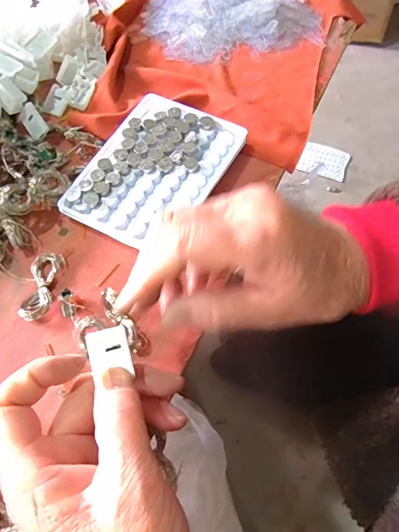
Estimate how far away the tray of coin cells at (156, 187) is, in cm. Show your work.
Edge pixels: (202, 111), (103, 233)
Real size ~ 12.1 cm
Apparent size = sqrt((202 - 103)**2 + (233 - 111)**2) = 157 px
Focal length ~ 400 px
Distance = focal length * real size / apparent size = 400 * 12.1 / 157 = 30.8 cm
